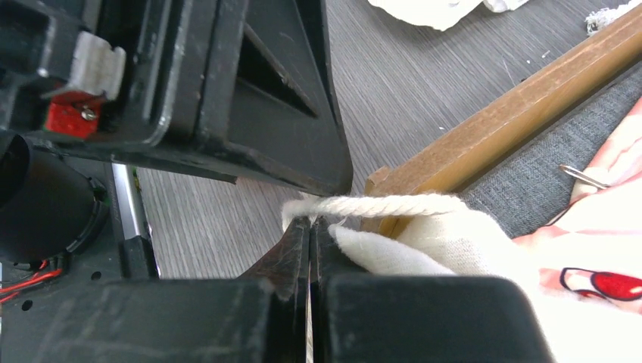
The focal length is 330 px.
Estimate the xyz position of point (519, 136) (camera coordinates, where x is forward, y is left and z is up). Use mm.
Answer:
(137, -86, 21)

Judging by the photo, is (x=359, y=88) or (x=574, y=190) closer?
(x=574, y=190)

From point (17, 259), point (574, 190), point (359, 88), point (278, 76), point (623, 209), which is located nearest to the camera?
point (278, 76)

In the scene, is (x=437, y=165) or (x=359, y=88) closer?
(x=437, y=165)

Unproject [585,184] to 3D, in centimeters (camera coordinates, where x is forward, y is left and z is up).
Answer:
(12.1, -10.1, 0.1)

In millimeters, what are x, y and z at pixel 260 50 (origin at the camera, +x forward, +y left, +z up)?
(71, 12, 29)

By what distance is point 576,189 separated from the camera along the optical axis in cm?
12.2

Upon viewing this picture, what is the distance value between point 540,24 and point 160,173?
0.34 m

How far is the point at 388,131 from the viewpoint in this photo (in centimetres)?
24.1

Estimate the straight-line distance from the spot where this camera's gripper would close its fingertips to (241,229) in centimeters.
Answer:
8.0

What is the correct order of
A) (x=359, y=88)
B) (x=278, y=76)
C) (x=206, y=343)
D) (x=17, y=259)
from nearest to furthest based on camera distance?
(x=206, y=343), (x=278, y=76), (x=17, y=259), (x=359, y=88)

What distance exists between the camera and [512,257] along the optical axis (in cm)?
9.2

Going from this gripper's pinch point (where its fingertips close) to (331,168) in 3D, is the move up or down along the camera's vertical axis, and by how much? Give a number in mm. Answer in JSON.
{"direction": "up", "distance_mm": 24}

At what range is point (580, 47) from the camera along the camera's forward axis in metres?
0.12

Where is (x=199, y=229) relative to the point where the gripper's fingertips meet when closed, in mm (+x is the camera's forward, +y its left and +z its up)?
(67, 75, -11)

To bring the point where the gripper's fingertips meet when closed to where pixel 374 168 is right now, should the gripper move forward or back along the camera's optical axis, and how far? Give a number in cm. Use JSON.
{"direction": "forward", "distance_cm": 7.9}

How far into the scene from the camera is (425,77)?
0.26 m

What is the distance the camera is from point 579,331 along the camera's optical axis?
0.08 metres

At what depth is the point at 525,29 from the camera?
0.28 metres

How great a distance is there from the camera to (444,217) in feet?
0.32

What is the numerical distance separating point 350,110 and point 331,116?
149 millimetres

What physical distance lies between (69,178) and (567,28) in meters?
0.39

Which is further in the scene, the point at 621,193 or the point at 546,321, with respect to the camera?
the point at 621,193

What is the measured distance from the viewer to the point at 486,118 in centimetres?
11.0

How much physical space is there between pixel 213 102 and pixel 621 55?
16.9 cm

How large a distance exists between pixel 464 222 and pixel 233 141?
6.8 cm

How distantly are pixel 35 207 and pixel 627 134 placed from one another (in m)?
0.27
